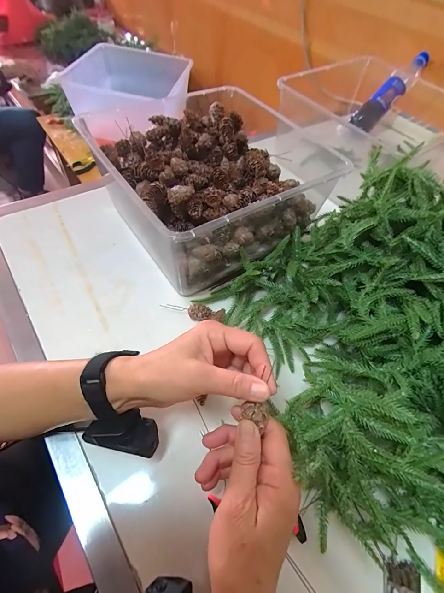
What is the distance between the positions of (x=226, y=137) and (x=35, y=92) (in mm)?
1202

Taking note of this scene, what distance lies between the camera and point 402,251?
374 millimetres

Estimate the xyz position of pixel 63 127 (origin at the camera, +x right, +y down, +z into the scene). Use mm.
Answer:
(-626, -668, 1151)

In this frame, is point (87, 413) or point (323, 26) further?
point (323, 26)

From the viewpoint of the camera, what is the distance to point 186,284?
411mm

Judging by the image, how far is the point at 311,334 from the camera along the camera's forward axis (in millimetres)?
380

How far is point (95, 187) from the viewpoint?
562 mm

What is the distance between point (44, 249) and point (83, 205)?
0.393 ft

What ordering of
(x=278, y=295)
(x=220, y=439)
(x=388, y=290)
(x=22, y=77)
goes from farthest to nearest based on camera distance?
(x=22, y=77) → (x=278, y=295) → (x=388, y=290) → (x=220, y=439)

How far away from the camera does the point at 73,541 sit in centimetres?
45.9

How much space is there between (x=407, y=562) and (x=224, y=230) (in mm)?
402

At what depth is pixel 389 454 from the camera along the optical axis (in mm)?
245

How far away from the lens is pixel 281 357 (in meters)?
0.383

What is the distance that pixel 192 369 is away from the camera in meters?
0.230

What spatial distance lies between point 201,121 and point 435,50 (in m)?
0.916

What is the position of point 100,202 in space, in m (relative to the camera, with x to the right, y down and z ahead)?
(-0.224, -0.172, 0.535)

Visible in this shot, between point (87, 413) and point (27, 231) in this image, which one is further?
point (27, 231)

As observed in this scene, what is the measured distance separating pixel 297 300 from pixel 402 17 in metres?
1.048

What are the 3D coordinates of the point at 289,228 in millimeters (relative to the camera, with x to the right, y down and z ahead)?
(104, -105, 450)

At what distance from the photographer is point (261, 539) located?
193mm

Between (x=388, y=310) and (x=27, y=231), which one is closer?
(x=388, y=310)

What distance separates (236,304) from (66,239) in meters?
0.294

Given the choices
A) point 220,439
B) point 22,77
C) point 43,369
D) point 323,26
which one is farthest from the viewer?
point 22,77
